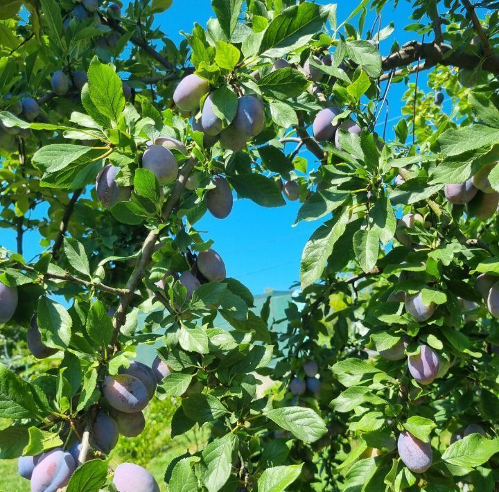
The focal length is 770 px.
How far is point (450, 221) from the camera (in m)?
0.718
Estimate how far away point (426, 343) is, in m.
0.698
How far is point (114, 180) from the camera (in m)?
0.662
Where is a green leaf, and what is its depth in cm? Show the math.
Position in the image: (321, 247)
Edges: (301, 287), (344, 207)
Apparent size = √((344 − 301)² + (287 − 207)²) = 91 px
True size ≈ 8.0 cm
Distance from the camera = focal length × true size ÷ apparent size = 770 × 8.0 ÷ 91 = 67.7 cm
